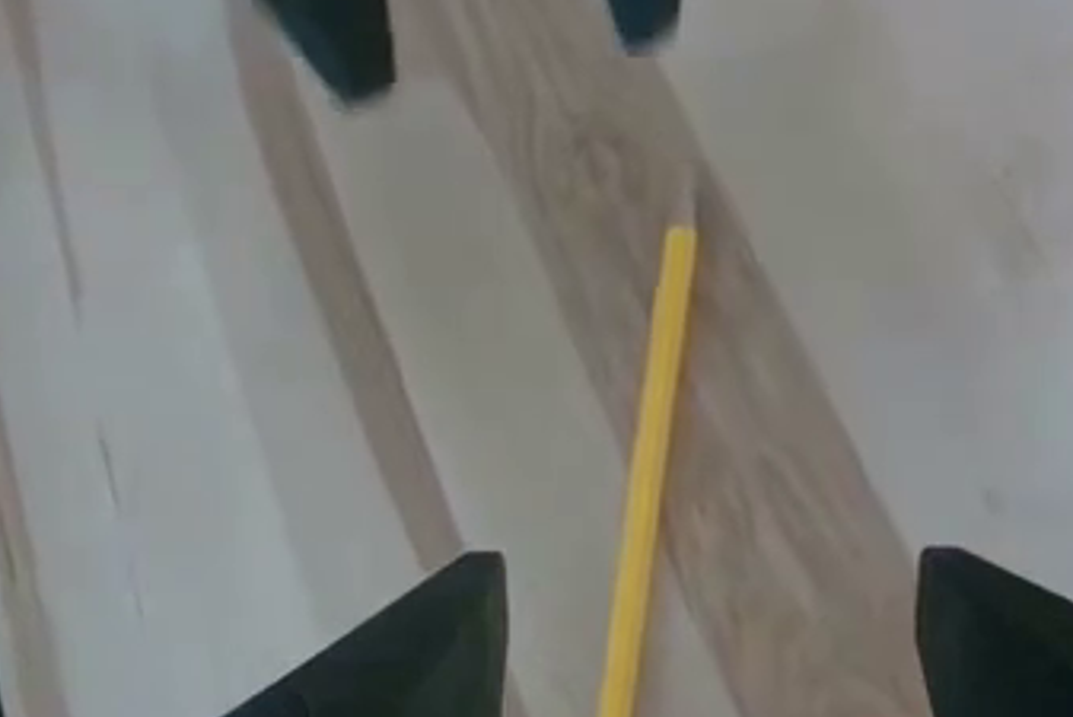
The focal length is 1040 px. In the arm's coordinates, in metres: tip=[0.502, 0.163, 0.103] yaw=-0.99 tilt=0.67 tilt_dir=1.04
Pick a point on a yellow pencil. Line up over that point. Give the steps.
Yellow pencil: at (682, 243)
Spot straight below the gripper: (843, 615)
Error right in the picture: about -0.031 m
Error up in the picture: about 0.082 m
Picture right, in the arm's axes = (cos(yaw), sin(yaw)) = (cos(-0.99), sin(-0.99)) = (0.549, -0.836)
Picture up, in the arm's axes = (-sin(yaw), cos(yaw)) = (0.836, 0.549)
Move = error right * picture right + error up * picture up = -0.031 * (0.549, -0.836) + 0.082 * (0.836, 0.549) = (0.052, 0.071) m
Target = tip + move = (0.502, 0.163) + (0.052, 0.071) = (0.554, 0.234) m
Length of the move = sqrt(0.052^2 + 0.071^2) = 0.088 m
Lined up before moving (within 0.02 m)? 0.088 >= 0.02, so no
